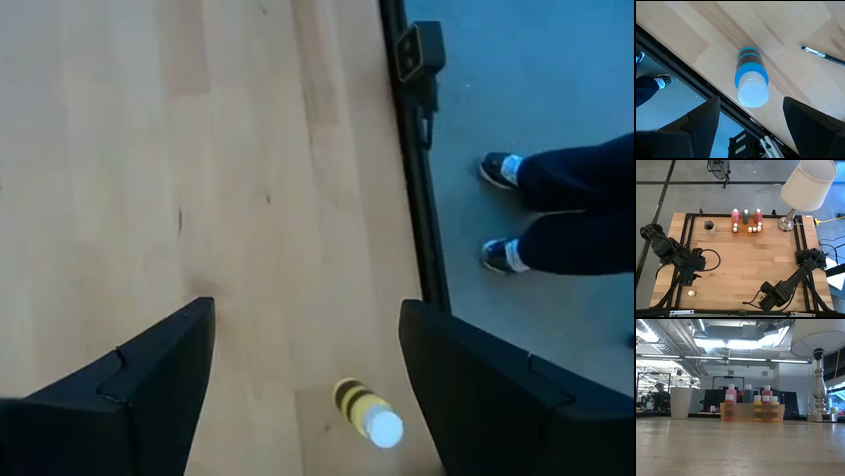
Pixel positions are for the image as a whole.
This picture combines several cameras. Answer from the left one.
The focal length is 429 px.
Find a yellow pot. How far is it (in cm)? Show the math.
Location: (367, 413)
Edges: (353, 427), (382, 398)
Size in pixels = √((382 - 353)² + (427 - 398)²) = 41 px
True size ≈ 3.3 cm
Distance from the camera = focal length × true size / size in pixels = 429 × 3.3 / 41 = 34.5 cm
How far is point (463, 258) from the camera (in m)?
1.327
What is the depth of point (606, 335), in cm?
135.8
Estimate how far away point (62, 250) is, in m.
0.402
